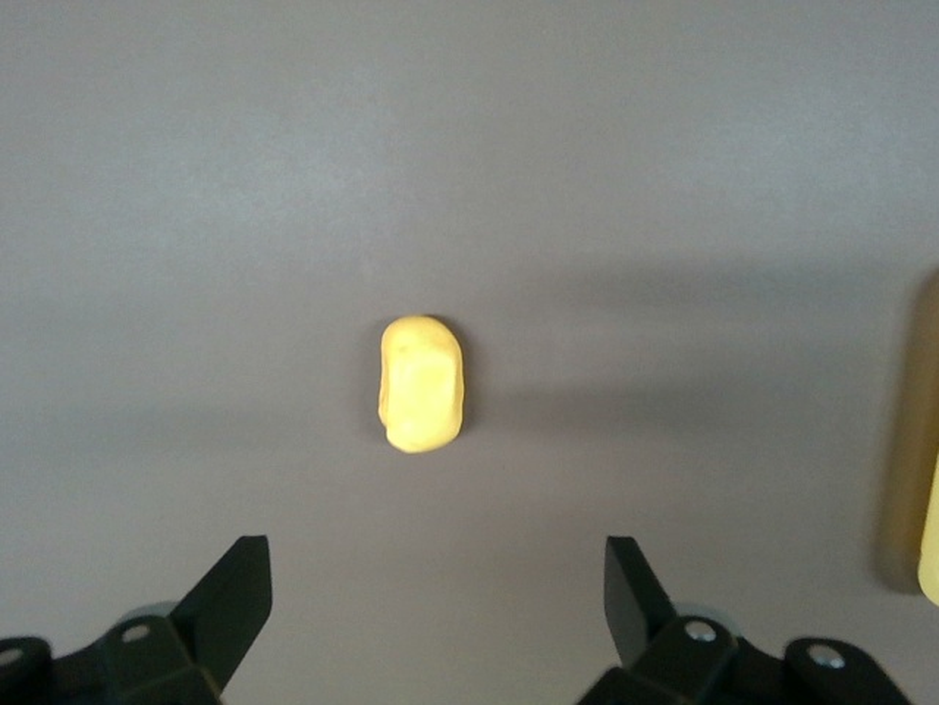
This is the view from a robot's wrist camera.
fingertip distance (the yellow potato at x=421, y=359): 191 millimetres
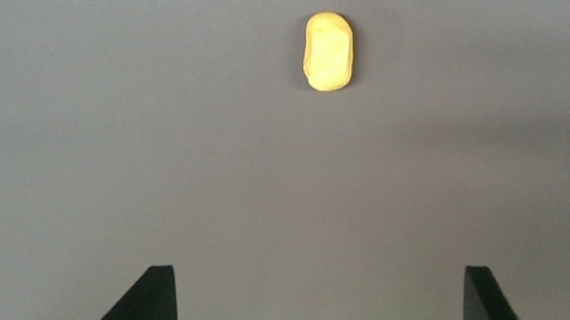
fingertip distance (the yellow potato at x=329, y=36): 410 millimetres
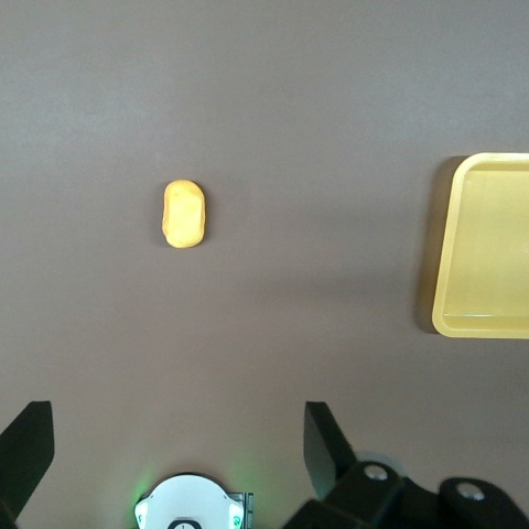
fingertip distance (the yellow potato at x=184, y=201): 416 millimetres
